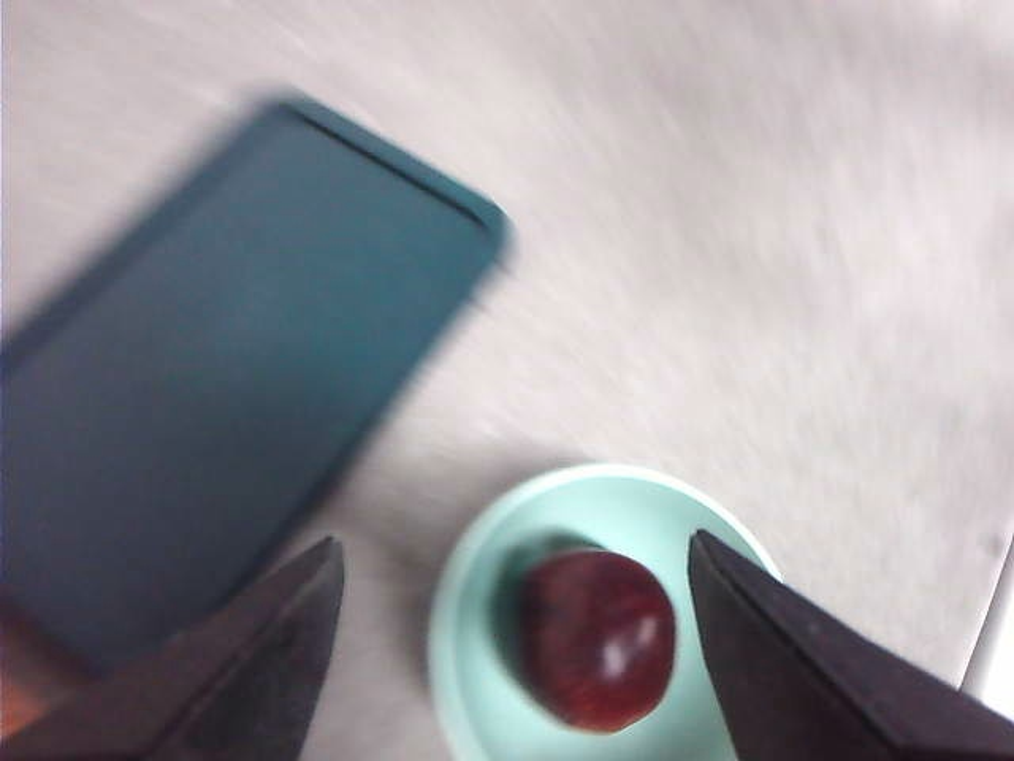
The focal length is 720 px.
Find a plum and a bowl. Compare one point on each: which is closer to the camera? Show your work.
Plum: pixel (601, 638), depth ≈ 23.0 cm
Bowl: pixel (469, 634), depth ≈ 27.0 cm
Depths: 23.0 < 27.0
Answer: plum
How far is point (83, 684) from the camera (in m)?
0.261
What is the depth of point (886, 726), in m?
0.069
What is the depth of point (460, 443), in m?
0.319
